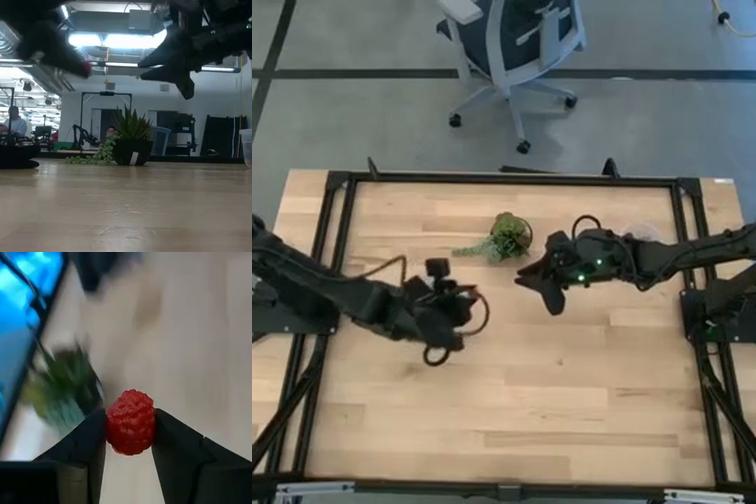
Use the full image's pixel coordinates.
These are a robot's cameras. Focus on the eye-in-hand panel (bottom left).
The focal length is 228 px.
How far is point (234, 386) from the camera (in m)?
0.242
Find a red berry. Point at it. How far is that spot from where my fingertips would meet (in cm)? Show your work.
Where the fingertips would meet: at (129, 419), depth ~ 11.0 cm
Red berry: at (129, 422), depth ~ 9.2 cm
Forward = object depth - fingertip depth = 9.2 - 11.0 = -1.8 cm
Right of the fingertips ~ -0.2 cm
Down from the fingertips ~ -0.2 cm
Total distance = sqrt(forward**2 + right**2 + down**2) = sqrt((-1.8)**2 + (-0.2)**2 + (-0.2)**2) = 1.8 cm
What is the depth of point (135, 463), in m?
0.265
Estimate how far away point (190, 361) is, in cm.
28.5
